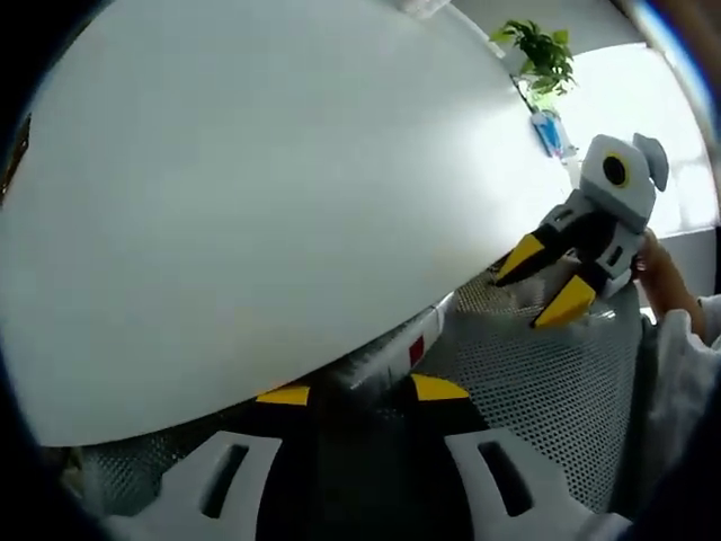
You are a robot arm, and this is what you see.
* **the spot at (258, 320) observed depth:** 0.081 metres
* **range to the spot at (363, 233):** 0.110 metres
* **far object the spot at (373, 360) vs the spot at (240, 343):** The spot at (373, 360)
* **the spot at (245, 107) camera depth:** 0.080 metres
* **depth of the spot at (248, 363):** 0.076 metres
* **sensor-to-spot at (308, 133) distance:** 0.097 metres
